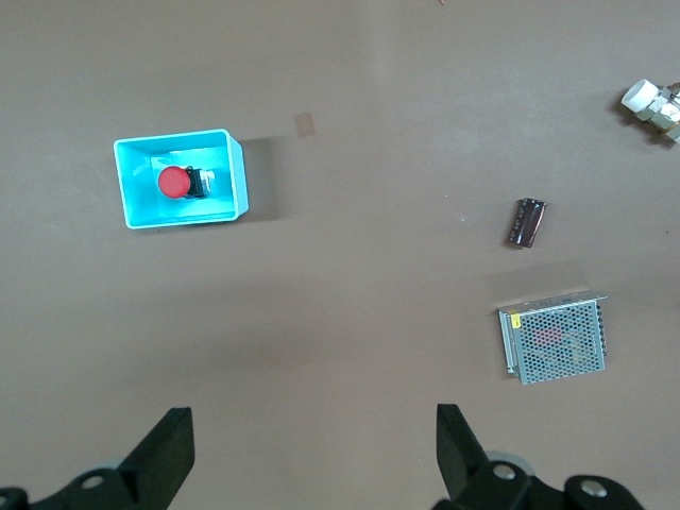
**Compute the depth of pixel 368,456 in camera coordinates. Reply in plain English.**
The camera depth at pixel 368,456 is 61.1 cm.

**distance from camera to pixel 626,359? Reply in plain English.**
Along the camera's viewing axis, pixel 626,359 is 56.8 cm out.

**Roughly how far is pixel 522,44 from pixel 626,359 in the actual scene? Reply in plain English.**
The distance from pixel 522,44 to pixel 626,359 is 44.8 cm.

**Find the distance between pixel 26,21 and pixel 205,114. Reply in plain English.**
Straight-line distance, pixel 26,21 to pixel 205,114: 26.5 cm.

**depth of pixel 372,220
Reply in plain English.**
The picture puts pixel 372,220 at a depth of 56.0 cm.

